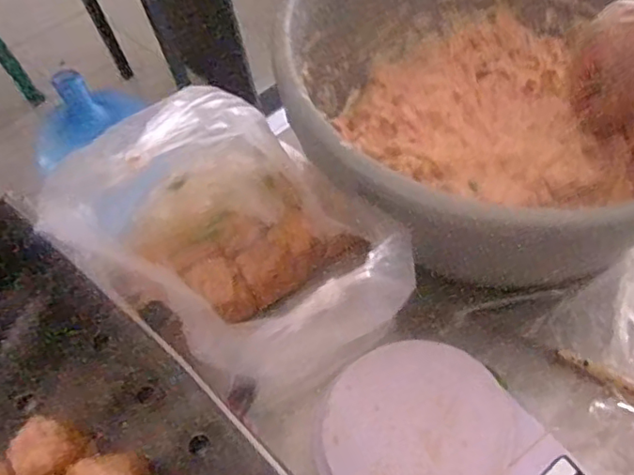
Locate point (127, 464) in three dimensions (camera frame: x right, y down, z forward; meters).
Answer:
(-0.128, 0.158, 0.396)

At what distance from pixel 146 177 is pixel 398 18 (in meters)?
0.30

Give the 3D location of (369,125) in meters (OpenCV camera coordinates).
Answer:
(0.052, -0.099, 0.540)

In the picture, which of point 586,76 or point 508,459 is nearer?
point 508,459

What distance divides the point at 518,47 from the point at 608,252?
0.837 feet

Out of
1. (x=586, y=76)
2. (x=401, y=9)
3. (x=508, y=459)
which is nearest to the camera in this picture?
(x=508, y=459)

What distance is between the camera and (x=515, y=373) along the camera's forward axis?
0.43 metres

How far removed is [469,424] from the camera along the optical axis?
0.39 metres

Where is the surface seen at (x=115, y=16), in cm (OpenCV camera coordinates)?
(-57.2, -63.2, 192.5)

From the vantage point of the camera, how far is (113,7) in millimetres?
1900

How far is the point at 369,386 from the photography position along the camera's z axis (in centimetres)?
40.9

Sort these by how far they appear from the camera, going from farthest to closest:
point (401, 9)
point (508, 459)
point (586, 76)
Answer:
point (401, 9), point (586, 76), point (508, 459)

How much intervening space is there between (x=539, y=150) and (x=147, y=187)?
328mm

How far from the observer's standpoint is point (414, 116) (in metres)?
0.53

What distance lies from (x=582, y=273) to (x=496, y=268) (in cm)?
8.1

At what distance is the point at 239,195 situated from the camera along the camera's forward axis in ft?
1.71

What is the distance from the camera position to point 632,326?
0.44 metres

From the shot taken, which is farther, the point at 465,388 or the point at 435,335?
the point at 435,335

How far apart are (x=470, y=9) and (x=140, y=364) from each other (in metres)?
0.47

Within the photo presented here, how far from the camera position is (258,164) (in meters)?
0.50

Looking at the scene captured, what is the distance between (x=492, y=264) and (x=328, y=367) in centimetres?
17.2

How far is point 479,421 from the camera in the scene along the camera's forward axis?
1.266 feet

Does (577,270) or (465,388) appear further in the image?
(577,270)
